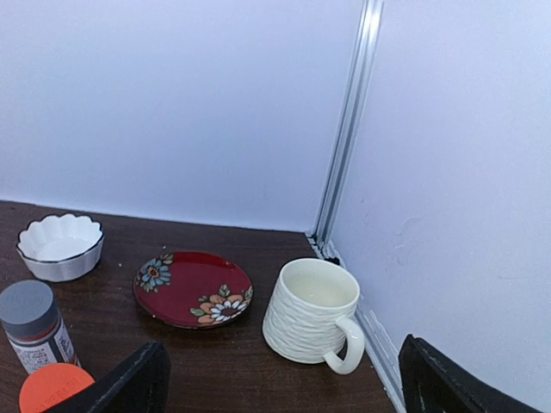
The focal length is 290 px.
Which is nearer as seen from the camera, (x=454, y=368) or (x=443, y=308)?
(x=454, y=368)

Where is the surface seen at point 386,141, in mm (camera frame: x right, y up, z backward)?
(176, 104, -453)

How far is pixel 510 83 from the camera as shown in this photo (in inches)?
8.52

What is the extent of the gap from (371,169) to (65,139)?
0.597 m

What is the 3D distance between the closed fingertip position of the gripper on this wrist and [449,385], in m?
0.056

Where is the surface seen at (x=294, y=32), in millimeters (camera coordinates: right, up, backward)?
(29, 327, -489)

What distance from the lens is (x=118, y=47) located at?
1.430 ft

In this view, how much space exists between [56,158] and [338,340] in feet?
1.998

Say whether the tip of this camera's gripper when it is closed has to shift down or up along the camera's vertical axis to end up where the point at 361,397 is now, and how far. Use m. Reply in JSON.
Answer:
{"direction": "down", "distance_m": 0.149}

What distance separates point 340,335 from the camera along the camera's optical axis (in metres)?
0.283

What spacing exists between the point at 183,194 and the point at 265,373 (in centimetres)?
39.3

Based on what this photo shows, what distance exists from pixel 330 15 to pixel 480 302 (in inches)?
21.36

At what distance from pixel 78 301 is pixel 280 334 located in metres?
0.255

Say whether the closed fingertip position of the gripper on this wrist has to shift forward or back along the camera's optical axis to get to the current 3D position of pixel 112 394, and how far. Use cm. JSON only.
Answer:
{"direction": "back", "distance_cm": 3.4}

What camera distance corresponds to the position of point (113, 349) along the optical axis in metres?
0.250

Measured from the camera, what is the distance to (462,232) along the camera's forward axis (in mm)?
280

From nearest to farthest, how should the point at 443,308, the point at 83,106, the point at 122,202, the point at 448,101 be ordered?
the point at 443,308
the point at 448,101
the point at 83,106
the point at 122,202

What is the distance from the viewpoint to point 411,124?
39.1cm

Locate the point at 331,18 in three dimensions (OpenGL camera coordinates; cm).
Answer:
(10.3, 36.6, -48.9)

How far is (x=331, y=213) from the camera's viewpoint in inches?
24.12

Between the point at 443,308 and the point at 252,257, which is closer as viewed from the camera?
the point at 443,308

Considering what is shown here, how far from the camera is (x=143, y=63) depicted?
0.458m

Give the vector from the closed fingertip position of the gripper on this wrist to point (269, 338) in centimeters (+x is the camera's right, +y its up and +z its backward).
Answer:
(-1.2, -9.5, -21.1)

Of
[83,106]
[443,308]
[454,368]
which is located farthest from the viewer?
[83,106]

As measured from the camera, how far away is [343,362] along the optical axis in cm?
26.1

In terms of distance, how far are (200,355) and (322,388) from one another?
0.442 ft
